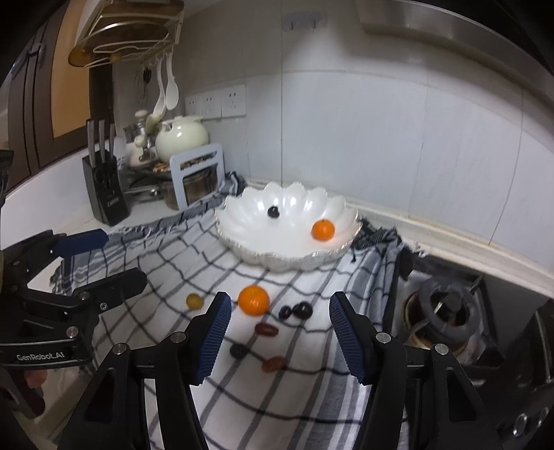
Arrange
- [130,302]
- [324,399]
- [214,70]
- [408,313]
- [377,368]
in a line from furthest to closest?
1. [214,70]
2. [130,302]
3. [408,313]
4. [324,399]
5. [377,368]

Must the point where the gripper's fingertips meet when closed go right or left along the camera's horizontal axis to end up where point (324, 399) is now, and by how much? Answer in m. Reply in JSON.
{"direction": "right", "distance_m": 0.046}

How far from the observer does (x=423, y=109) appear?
0.303 m

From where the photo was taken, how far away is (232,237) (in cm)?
40.3

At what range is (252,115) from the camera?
1.633ft

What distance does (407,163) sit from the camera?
1.260 feet

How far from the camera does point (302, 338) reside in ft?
0.839

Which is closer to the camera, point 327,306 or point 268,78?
point 327,306

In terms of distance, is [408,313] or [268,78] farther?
[268,78]

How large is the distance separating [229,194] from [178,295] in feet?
1.122

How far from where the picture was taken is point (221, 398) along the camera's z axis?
186mm

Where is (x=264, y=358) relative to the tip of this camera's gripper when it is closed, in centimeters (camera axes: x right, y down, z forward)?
(-2.2, 11.3, 10.7)

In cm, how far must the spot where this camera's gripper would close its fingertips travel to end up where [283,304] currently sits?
18.6

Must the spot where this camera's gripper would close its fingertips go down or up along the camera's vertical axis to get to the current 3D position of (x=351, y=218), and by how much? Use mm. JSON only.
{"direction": "up", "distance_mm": 76}

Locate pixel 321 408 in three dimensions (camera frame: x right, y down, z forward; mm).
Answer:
(43, 180, 169)

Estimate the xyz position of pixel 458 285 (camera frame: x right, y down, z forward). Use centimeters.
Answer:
(29.1, 7.8, 25.2)

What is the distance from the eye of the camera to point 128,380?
0.045 meters

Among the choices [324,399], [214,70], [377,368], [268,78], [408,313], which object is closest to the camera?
[377,368]

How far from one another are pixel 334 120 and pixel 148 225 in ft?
1.699

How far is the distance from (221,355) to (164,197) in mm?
513

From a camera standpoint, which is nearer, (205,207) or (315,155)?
(315,155)

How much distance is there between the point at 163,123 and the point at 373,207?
0.569 meters

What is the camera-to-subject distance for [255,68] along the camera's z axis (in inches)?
16.39

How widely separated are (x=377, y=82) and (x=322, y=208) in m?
0.322

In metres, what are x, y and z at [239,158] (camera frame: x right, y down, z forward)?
(-0.122, -0.235, 0.592)

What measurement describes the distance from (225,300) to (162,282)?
297 mm

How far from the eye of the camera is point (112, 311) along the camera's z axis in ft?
0.874
